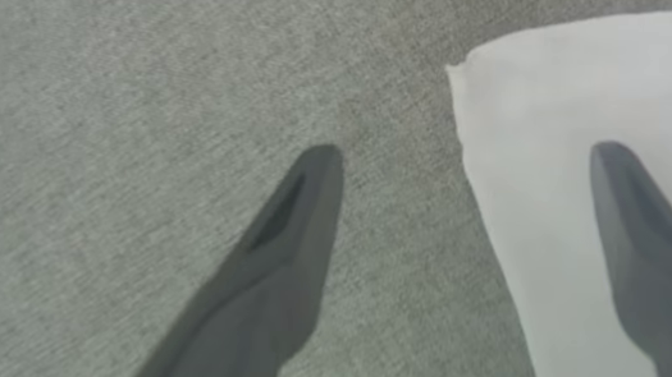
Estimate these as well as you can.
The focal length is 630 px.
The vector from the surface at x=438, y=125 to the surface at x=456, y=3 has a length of 2.8 cm.
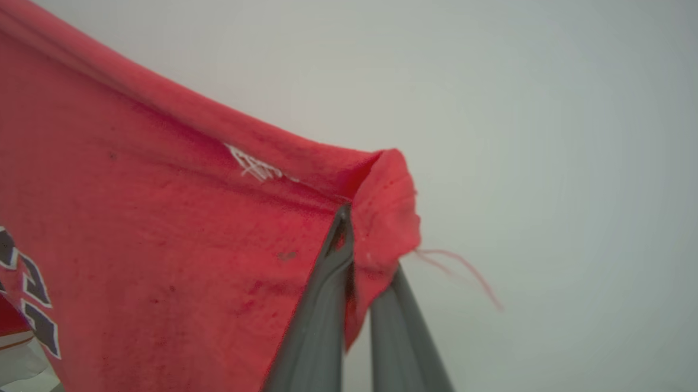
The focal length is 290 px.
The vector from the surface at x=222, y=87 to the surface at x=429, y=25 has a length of 16.7 cm.
